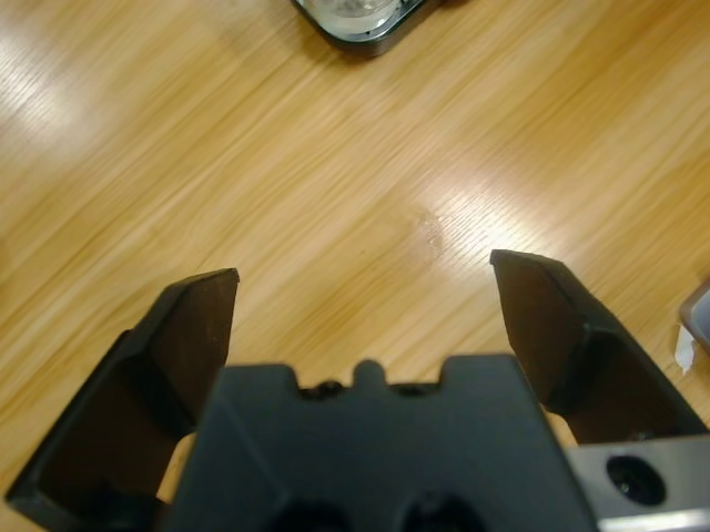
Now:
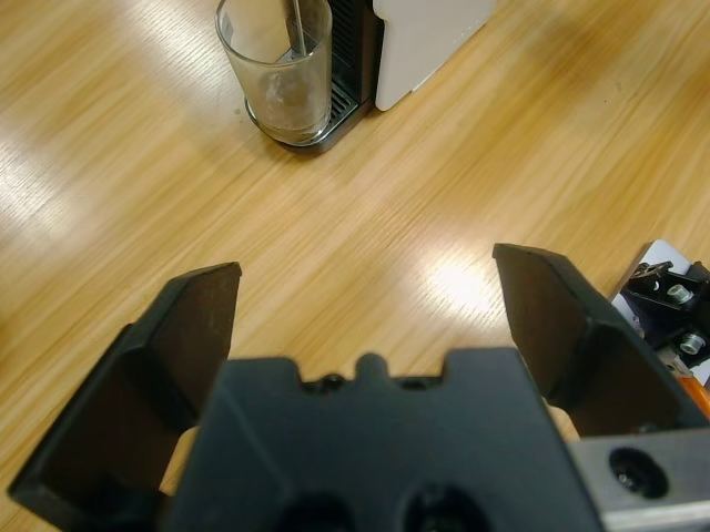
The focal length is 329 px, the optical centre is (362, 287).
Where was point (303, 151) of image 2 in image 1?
[354, 49]
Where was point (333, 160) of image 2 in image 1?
[391, 66]
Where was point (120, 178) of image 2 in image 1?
[116, 72]
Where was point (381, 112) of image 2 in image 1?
[462, 1]
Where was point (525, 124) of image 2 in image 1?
[650, 44]
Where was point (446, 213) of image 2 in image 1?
[532, 156]
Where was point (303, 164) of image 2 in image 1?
[352, 69]
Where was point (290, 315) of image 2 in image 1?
[325, 269]
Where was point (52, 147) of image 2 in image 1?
[35, 27]
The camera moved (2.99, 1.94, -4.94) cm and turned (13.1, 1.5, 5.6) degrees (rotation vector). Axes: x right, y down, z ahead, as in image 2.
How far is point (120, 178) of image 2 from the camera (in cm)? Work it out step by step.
In image 1: (116, 72)
Lens distortion: small
Without the rotation = (116, 72) rotated by (-13.1, -1.5, -5.6) degrees = (114, 186)
Disparity in y = 186 - 178 = 8 px, too small to triangulate
Depth: about 28.8 cm
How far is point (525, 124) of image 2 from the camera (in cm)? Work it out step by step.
In image 1: (650, 44)
Lens distortion: too large to triangulate
Depth: about 32.5 cm
